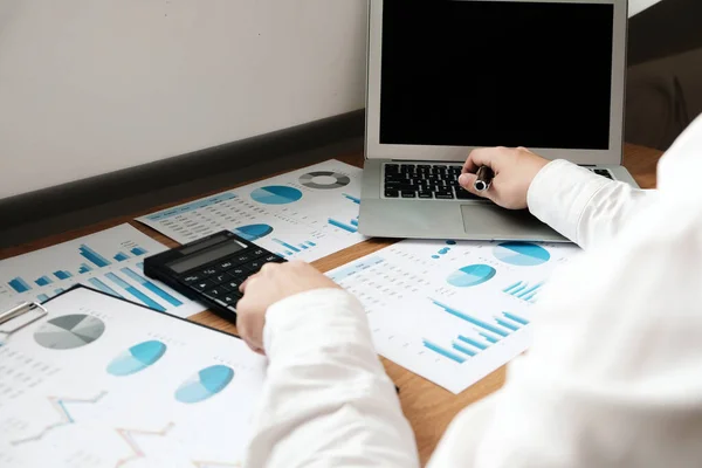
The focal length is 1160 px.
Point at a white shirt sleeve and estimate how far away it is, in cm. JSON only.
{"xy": [584, 202], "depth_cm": 127.4}
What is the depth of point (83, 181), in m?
1.345
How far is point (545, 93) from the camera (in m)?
1.467
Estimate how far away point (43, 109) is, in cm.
128.9
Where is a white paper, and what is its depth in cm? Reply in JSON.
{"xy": [452, 303], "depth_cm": 117.2}
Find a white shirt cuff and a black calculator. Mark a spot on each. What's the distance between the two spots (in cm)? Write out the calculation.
White shirt cuff: at (312, 322), depth ≈ 99.4 cm
Black calculator: at (211, 269), depth ≈ 119.5 cm
Offset in the image plane ≈ 11.8 cm
Depth offset = 119.5 − 99.4 = 20.1 cm
Distance = √(offset in the image plane² + depth offset²) = √(11.8² + 20.1²) = 23.3 cm
